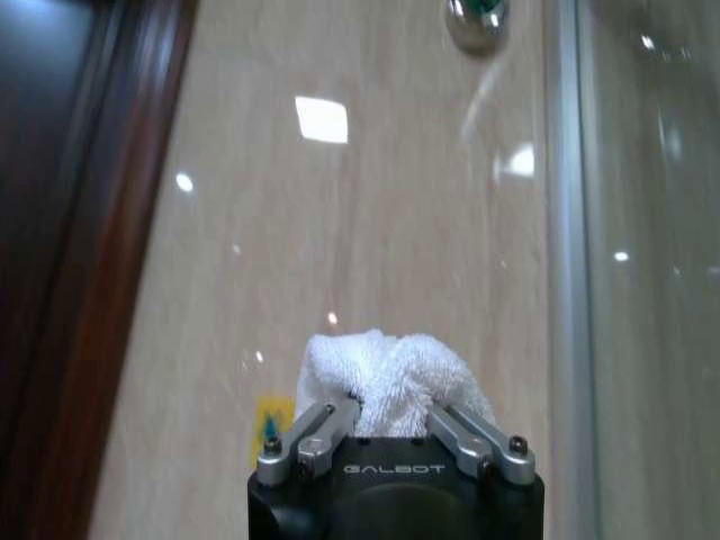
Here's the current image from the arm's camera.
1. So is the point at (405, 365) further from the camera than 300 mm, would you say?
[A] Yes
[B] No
[B]
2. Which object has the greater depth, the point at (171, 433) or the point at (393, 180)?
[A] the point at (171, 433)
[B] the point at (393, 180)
[B]
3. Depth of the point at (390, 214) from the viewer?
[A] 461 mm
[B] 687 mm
[A]
